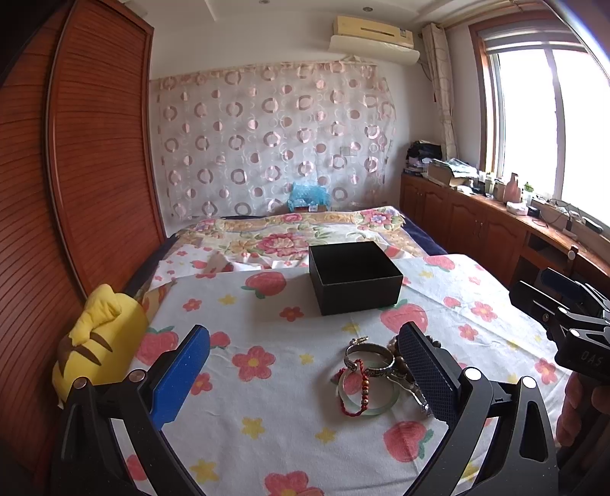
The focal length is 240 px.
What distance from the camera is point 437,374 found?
6.7cm

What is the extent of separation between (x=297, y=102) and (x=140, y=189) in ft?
5.050

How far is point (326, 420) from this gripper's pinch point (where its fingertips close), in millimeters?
150

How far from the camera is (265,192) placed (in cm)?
212.7

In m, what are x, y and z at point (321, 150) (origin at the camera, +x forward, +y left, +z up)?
(2.025, -0.152, 1.016)

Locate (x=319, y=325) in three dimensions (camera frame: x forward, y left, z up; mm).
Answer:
(330, -21, -96)

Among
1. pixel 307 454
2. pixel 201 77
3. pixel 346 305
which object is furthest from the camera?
pixel 201 77

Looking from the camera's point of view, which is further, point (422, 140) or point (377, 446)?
point (422, 140)

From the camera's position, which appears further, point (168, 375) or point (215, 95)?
point (215, 95)

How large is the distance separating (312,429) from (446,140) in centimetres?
236.8

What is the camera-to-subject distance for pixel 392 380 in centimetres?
23.5

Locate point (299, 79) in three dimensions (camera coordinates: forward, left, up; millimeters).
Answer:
(1659, 52, 1618)

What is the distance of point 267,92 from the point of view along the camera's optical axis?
168.6 centimetres

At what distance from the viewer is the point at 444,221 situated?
1641 mm

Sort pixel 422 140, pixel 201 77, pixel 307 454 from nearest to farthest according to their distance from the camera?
pixel 307 454 → pixel 201 77 → pixel 422 140

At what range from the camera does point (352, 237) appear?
126.9 cm

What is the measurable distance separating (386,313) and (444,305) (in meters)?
0.111

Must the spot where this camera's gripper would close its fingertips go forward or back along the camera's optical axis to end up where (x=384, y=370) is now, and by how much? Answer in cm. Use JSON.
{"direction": "forward", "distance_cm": 10.0}

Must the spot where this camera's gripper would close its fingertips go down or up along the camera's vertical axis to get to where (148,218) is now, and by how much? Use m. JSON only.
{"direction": "up", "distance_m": 0.261}

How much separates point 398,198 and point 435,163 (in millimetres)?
704

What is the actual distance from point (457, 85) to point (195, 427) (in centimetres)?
269.0

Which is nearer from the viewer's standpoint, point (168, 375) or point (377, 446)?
point (168, 375)

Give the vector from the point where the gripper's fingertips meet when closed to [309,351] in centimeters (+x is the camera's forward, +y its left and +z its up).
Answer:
(15.8, -0.6, -8.4)

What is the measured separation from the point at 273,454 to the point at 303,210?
194.4cm

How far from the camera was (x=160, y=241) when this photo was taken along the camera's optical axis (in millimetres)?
1202

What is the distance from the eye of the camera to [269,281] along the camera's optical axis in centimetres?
43.2

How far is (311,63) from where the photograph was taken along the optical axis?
1.588m
